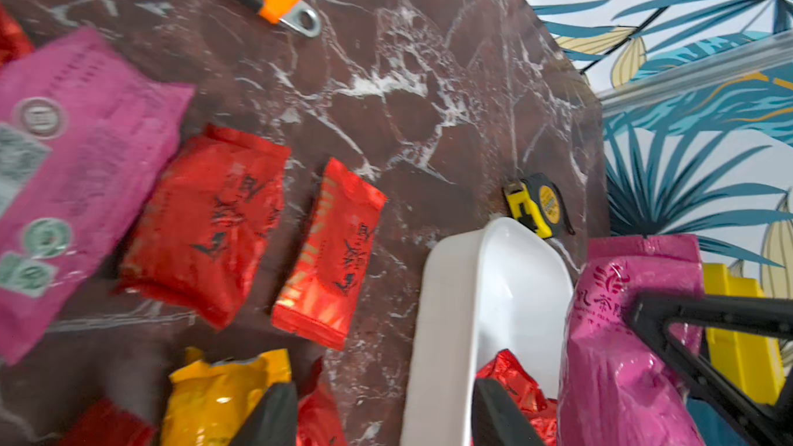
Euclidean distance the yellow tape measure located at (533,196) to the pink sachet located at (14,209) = 409 millimeters
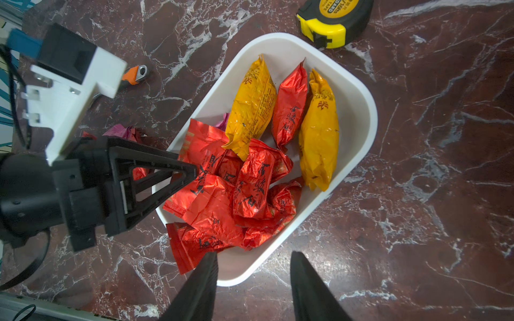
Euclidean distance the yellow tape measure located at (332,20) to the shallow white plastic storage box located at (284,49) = 66 millimeters
